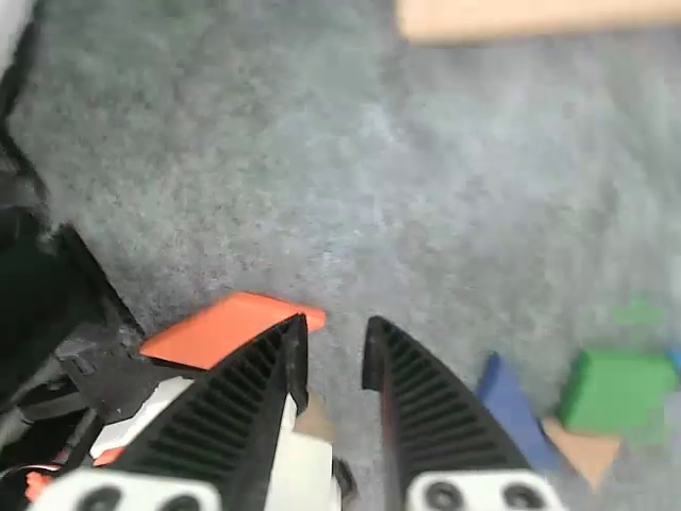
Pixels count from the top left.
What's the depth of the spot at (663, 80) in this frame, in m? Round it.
0.16 meters
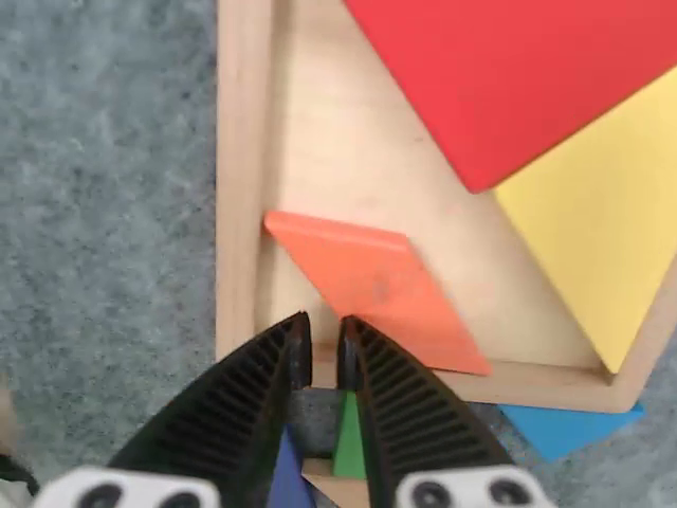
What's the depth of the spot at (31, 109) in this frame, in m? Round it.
0.11 meters
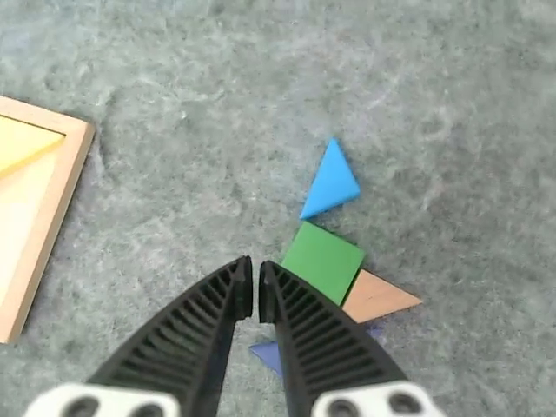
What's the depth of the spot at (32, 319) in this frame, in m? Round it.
0.21 meters
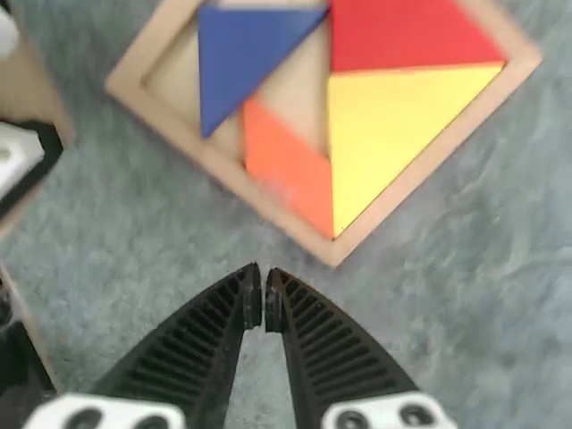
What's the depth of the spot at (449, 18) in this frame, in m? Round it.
0.15 meters
